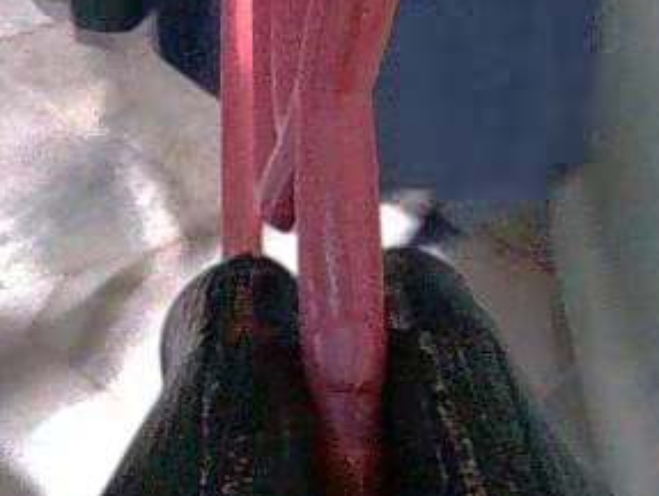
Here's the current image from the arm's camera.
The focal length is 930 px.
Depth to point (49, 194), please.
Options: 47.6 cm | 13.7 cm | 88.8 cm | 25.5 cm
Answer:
88.8 cm
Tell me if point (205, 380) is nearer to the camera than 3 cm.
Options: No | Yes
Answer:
No
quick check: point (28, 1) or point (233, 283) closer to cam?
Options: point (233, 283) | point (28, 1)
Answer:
point (233, 283)
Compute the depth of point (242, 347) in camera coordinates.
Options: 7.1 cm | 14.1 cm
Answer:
7.1 cm
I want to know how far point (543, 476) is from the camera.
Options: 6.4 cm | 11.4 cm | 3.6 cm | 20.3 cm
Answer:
6.4 cm
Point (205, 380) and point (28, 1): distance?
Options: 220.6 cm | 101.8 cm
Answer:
101.8 cm
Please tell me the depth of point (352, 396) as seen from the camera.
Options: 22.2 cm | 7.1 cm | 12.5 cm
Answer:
7.1 cm
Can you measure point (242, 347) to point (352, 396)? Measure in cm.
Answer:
0.9 cm
